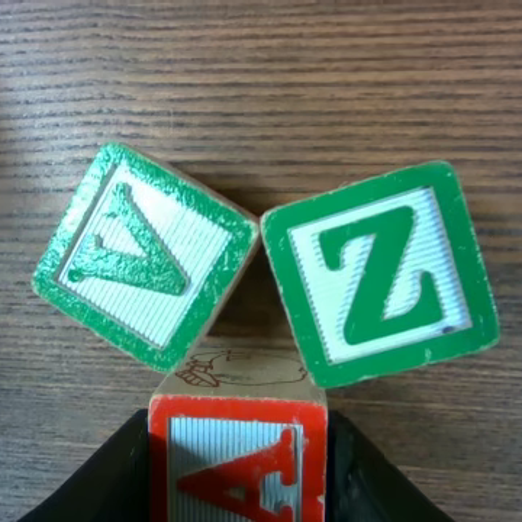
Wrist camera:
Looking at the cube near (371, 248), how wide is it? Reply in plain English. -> It measures about 31 mm.
